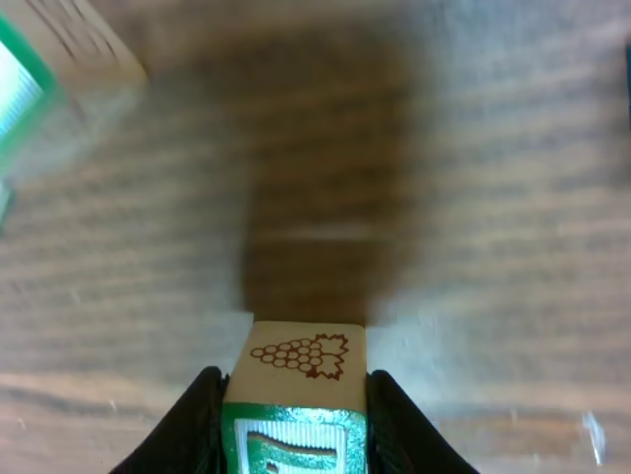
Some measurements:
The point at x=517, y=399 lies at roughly 0.114 m from the camera.
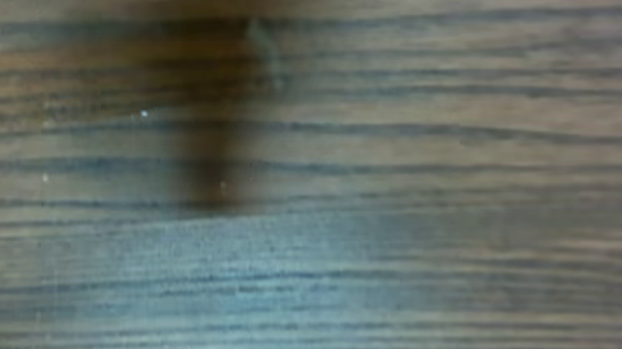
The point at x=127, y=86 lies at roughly 0.126 m from the camera.
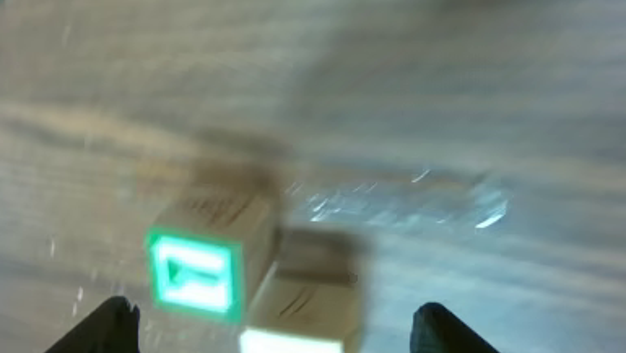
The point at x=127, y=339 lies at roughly 0.092 m from the camera.
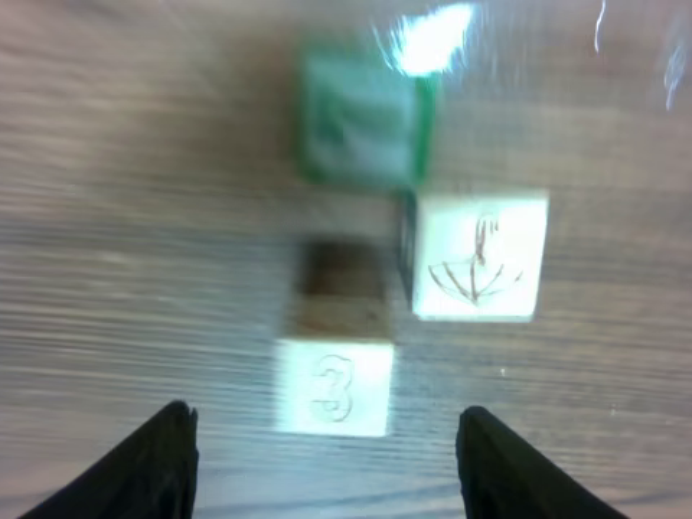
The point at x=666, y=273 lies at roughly 0.158 m from the camera.
